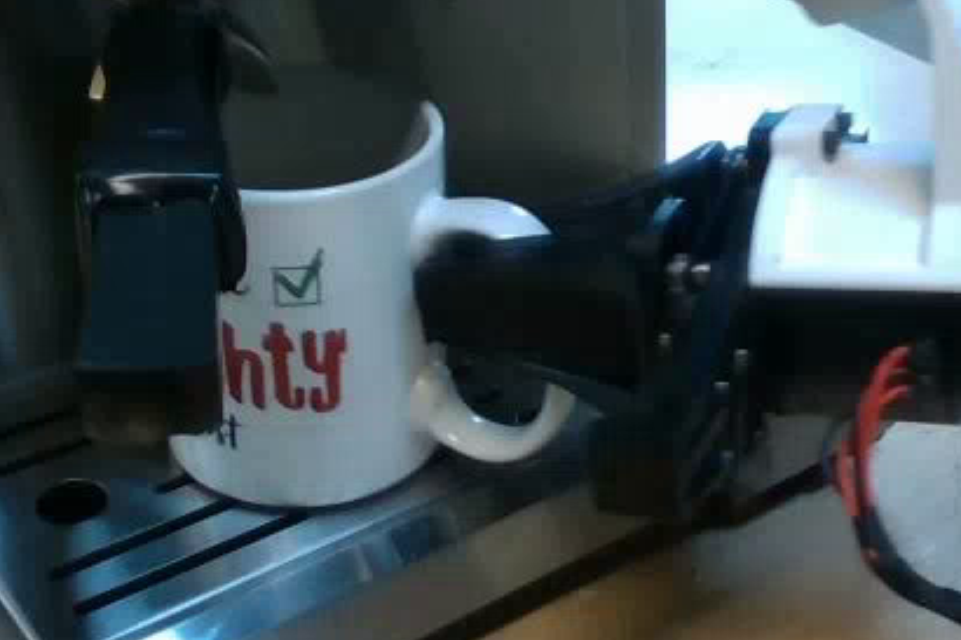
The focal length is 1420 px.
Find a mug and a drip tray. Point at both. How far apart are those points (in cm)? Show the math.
Mug: at (341, 399), depth: about 36.5 cm
Drip tray: at (153, 591), depth: about 35.9 cm
Difference across the image: about 6.7 cm
Depth difference = 36.5 - 35.9 = 0.6 cm
Total distance = sqrt(difference across the image^2 + depth difference^2) = sqrt(6.7^2 + 0.6^2) = 6.7 cm
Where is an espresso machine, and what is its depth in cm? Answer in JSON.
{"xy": [59, 582], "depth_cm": 36.0}
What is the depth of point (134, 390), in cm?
20.9
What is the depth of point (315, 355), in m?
0.354
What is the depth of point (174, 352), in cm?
21.1
